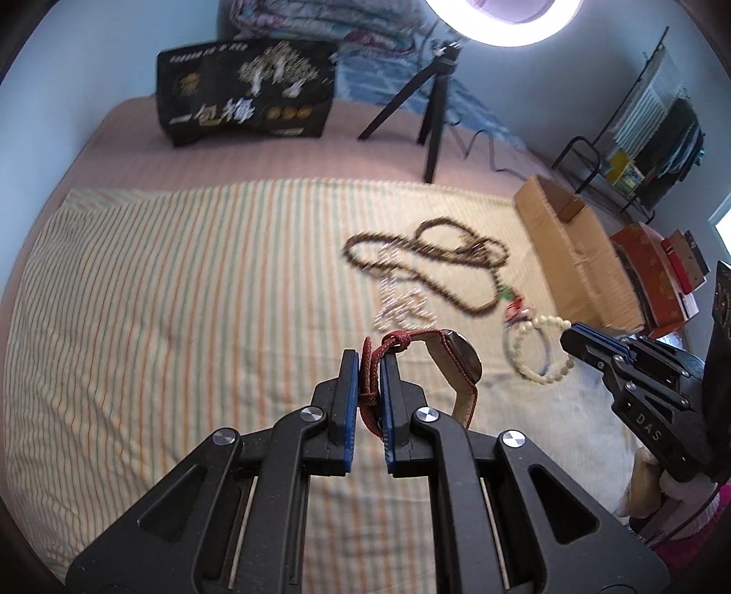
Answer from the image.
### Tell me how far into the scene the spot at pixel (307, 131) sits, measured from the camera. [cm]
about 34.3cm

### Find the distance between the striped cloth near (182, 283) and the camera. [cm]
about 19.6cm

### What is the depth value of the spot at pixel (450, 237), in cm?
about 31.0cm

